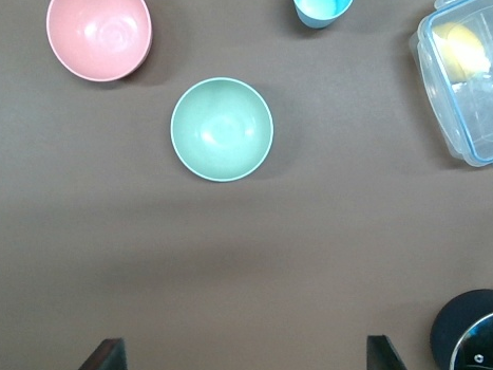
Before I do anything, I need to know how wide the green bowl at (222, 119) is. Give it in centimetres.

~13.5 centimetres

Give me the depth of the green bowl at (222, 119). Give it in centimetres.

~57.6 centimetres

